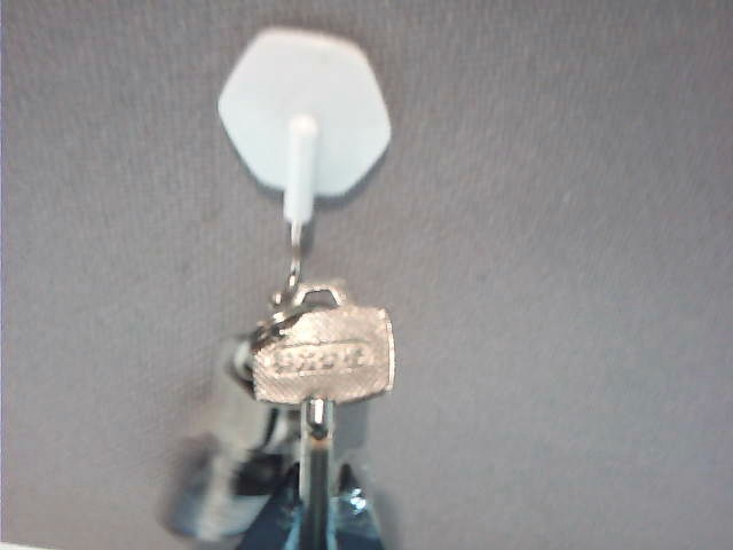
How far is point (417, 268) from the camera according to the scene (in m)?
0.12

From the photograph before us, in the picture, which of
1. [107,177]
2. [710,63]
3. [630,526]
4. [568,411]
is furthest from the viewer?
[630,526]

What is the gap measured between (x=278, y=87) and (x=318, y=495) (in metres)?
0.07

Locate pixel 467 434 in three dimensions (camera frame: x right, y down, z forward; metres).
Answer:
(0.030, 0.051, 0.164)

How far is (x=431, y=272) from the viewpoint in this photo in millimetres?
126

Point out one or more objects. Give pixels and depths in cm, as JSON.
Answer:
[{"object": "pale hexagonal hook", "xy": [302, 108], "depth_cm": 9.8}, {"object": "black fob", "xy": [218, 480], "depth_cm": 17.1}]

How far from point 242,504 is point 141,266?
0.09m

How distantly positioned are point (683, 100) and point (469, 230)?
47mm

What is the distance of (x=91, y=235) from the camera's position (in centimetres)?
12.3

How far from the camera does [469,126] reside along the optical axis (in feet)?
0.34

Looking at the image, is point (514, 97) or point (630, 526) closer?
point (514, 97)

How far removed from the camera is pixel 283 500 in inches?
3.30

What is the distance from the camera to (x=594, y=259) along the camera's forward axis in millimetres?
121

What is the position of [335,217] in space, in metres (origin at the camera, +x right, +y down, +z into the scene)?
(-0.009, -0.013, 0.117)

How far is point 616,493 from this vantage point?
0.588ft

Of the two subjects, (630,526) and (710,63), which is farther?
(630,526)

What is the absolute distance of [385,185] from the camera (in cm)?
11.1

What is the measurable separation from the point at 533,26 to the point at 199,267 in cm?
9.0
